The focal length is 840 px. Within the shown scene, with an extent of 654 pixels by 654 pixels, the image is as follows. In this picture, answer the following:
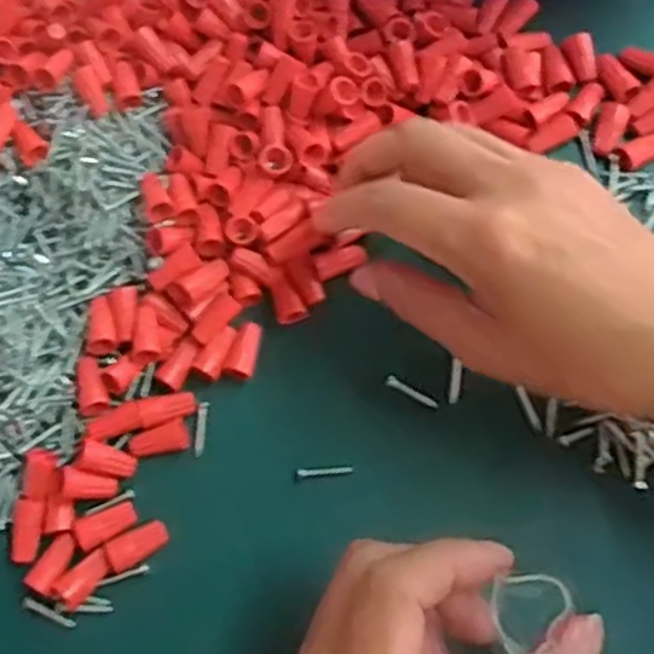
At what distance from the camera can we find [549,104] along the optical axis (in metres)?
0.377

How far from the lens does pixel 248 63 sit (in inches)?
14.05

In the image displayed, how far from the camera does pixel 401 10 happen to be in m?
0.386

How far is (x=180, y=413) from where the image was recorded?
342 mm

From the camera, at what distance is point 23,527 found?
1.086 feet

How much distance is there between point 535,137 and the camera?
36.7 cm

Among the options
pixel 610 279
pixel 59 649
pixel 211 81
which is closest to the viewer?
pixel 610 279

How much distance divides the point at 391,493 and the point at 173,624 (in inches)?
3.72

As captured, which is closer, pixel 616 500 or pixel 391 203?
pixel 391 203

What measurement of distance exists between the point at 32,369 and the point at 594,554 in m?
0.224

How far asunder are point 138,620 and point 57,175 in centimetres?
17.8

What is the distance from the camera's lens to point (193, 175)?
355mm

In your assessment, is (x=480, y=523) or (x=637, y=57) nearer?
(x=480, y=523)

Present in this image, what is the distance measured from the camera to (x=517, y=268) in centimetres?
26.6

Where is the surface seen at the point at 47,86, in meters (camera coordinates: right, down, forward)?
(-0.120, -0.103, 0.341)

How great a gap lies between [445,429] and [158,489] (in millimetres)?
114

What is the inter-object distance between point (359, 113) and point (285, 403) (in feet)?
0.416

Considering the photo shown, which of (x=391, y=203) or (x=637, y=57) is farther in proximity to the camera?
(x=637, y=57)

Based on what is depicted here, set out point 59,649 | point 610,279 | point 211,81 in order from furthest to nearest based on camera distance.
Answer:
point 211,81
point 59,649
point 610,279

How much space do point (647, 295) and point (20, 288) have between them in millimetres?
235

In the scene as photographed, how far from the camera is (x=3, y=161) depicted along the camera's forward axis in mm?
345

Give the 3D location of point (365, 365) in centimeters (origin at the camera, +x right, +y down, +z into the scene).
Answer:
(1.4, 1.4, 35.0)

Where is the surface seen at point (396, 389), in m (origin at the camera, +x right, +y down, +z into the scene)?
(0.027, 0.023, 0.349)
